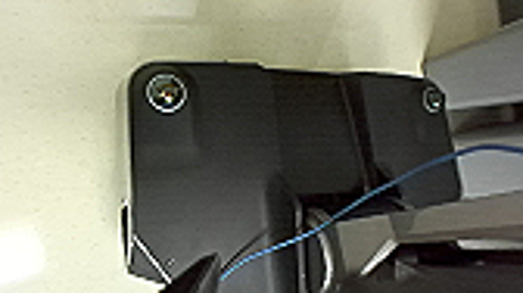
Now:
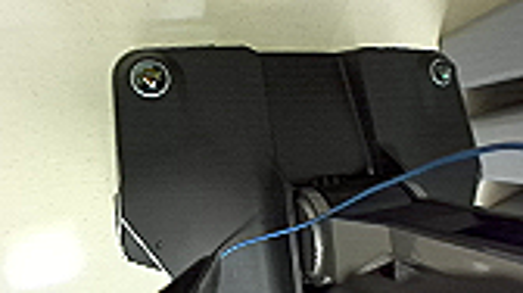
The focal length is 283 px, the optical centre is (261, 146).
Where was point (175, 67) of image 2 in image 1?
[191, 82]
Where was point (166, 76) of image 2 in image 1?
[182, 92]
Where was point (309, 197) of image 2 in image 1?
[319, 218]
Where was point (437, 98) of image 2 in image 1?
[428, 124]
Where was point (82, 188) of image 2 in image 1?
[73, 193]
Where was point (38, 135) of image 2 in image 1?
[27, 136]
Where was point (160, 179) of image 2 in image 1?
[172, 194]
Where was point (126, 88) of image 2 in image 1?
[141, 101]
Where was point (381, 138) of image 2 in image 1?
[377, 160]
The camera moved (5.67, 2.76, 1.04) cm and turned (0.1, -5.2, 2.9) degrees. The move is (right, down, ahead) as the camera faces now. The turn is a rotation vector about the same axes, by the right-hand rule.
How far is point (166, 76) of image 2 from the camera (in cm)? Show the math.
Same point in image 1: (182, 92)
Lens distortion: small
With the camera's turn undone = (182, 92) rotated by (-0.1, 5.2, -2.9) degrees = (207, 97)
Disparity in x = 207 - 166 = 41 px
Pixels from centre = 207 - 261 = -54 px
Depth = (focal length * move right - pixels from centre * move ahead) / disparity = (283 * 5.67 - (-54) * 1.04) / 41 = (1604.61 - (-56.16)) / 41 = 1660.77 / 41 = 40.5 cm
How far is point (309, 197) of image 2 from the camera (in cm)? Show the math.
Same point in image 1: (319, 218)
Lens distortion: small
With the camera's turn undone = (319, 218) rotated by (-0.1, 5.2, -2.9) degrees = (350, 216)
Disparity in x = 350 - 309 = 41 px
Pixels from centre = 350 - 261 = 89 px
Depth = (focal length * move right - pixels from centre * move ahead) / disparity = (283 * 5.67 - 89 * 1.04) / 41 = (1604.61 - 92.56) / 41 = 1512.05 / 41 = 36.9 cm
